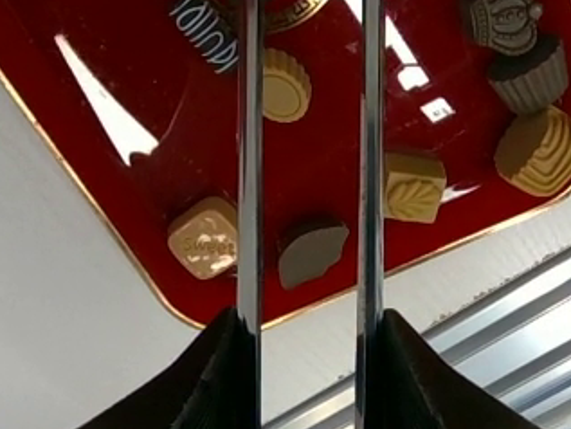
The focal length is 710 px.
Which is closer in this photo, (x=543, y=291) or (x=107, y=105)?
(x=107, y=105)

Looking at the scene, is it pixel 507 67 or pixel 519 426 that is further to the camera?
pixel 507 67

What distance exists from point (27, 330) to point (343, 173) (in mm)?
142

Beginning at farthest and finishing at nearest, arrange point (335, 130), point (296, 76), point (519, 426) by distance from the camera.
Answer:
point (335, 130), point (296, 76), point (519, 426)

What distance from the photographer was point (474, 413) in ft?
0.287

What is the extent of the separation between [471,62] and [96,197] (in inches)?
5.24

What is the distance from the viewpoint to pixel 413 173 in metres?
0.243

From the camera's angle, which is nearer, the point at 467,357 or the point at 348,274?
the point at 348,274

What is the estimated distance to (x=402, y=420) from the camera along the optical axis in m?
0.086

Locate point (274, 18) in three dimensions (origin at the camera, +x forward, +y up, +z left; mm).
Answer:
(229, 62, 3)

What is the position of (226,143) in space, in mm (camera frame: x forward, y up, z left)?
(248, 25, 20)

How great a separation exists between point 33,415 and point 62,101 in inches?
5.84

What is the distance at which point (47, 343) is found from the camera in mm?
290

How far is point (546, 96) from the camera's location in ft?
0.744

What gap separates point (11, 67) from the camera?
8.68 inches

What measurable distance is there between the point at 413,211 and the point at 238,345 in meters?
0.138

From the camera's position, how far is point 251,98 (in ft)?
0.477

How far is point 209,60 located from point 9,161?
8.2 cm

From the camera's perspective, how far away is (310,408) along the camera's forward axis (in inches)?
12.30

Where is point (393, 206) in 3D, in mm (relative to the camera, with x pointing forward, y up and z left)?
(245, 3, -38)

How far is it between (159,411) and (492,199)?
18.5 centimetres

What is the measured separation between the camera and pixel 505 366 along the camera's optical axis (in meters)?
0.305

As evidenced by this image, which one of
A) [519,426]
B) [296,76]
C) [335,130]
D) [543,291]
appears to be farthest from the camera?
[543,291]
